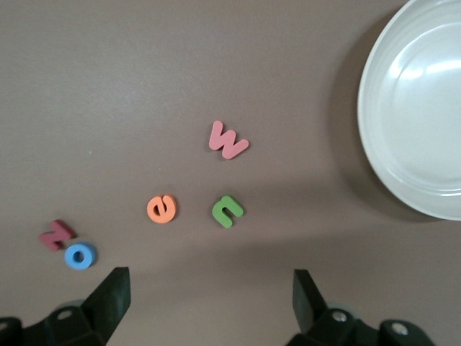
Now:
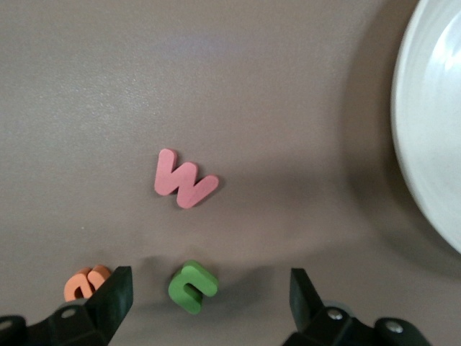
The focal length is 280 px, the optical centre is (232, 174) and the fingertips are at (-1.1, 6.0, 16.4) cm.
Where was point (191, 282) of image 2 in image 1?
[227, 207]
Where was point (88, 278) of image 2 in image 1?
[162, 200]
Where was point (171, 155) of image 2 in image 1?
[221, 125]
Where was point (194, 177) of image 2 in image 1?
[233, 140]
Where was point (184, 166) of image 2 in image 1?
[228, 132]
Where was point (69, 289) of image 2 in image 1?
[150, 206]
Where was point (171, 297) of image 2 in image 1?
[213, 215]
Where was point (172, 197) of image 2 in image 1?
[219, 151]
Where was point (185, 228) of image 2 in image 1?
[225, 172]
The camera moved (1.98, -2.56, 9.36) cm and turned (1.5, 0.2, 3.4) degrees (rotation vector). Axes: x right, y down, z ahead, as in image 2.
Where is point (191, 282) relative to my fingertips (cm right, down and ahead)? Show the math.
Same point in image 1: (227, 207)
Lens distortion: small
Without the rotation = (227, 207) rotated by (-1.5, -0.2, -3.4) degrees = (228, 215)
Shift in y = 215 - 282 = -67 px
Pixels from centre = 215 - 174 = 41 px
Depth = (focal length * move down - pixels from centre * move ahead) / shift = (280 * (-2.56) - 41 * 9.36) / (-67) = (-716.8 - 383.76) / (-67) = -1100.56 / (-67) = 16.4 cm
Right of the camera = (x - centre x) * depth / focal length = (191 - 232) * 16.4 / 280 = -2.4 cm
Down from the camera = (y - centre y) * depth / focal length = (282 - 174) * 16.4 / 280 = 6.3 cm
From the fingertips = (right, down, depth) - fingertips = (-2.4, 6.3, 16.4) - (-1.1, 6.0, 16.4) = (-1.3, 0.3, 0.0) cm
If I closed now, would that point be between the fingertips? yes
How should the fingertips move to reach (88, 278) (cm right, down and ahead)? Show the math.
Same point in image 1: (162, 200)
Lens distortion: small
Without the rotation = (162, 200) rotated by (-1.5, -0.2, -3.4) degrees = (163, 212)
Shift in x = 163 - 88 = 75 px
Pixels from centre = 163 - 232 = -69 px
Depth = (focal length * move right - pixels from centre * move ahead) / shift = (280 * 1.98 - (-69) * 9.36) / 75 = (554.4 - (-645.84)) / 75 = 1200.24 / 75 = 16.0 cm
Right of the camera = (x - centre x) * depth / focal length = (88 - 232) * 16.0 / 280 = -8.2 cm
Down from the camera = (y - centre y) * depth / focal length = (278 - 174) * 16.0 / 280 = 5.9 cm
From the fingertips = (right, down, depth) - fingertips = (-8.2, 5.9, 16.0) - (-1.1, 6.0, 16.4) = (-7.1, -0.1, -0.4) cm
If I closed now, would that point be between the fingertips? no
